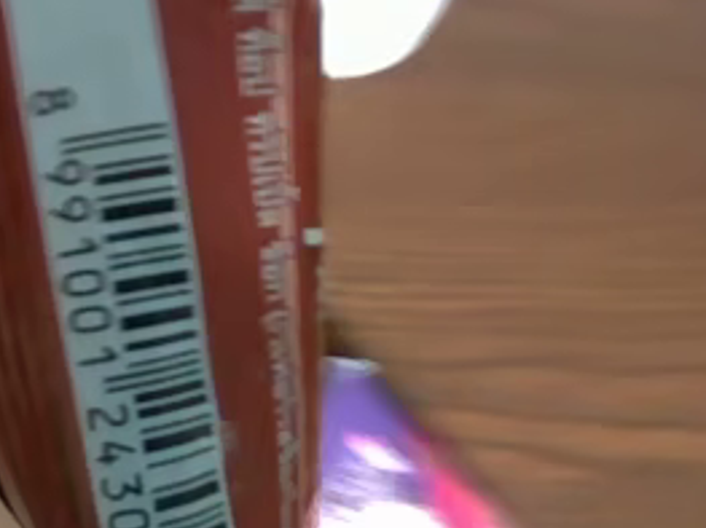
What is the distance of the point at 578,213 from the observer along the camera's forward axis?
46.8 cm

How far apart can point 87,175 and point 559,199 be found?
41.9 centimetres

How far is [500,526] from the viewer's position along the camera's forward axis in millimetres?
409

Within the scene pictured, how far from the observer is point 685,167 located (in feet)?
1.66

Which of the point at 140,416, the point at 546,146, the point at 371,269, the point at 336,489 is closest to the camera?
the point at 140,416

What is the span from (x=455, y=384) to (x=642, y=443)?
0.10 m

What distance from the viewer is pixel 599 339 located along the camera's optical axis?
0.46 meters

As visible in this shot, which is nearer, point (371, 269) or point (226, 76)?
point (226, 76)

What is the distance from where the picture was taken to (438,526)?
397 mm

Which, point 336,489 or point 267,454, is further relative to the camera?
point 336,489

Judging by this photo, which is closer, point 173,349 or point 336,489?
point 173,349

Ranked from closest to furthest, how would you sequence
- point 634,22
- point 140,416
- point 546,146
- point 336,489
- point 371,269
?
point 140,416
point 336,489
point 371,269
point 546,146
point 634,22

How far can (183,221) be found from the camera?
6.7 centimetres

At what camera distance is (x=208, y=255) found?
0.07m

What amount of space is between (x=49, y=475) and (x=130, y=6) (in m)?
0.04

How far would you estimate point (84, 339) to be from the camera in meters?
0.07

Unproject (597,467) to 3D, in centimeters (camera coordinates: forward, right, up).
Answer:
(43.8, 11.4, -9.8)

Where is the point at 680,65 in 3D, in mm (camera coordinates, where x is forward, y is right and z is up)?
(520, 170, 104)

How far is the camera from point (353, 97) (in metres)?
0.43

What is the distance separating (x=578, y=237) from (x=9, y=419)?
421 millimetres

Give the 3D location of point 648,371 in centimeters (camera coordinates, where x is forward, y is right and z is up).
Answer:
(46.4, 14.2, -5.5)

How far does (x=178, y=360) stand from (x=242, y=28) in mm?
26

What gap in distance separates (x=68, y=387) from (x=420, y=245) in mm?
365
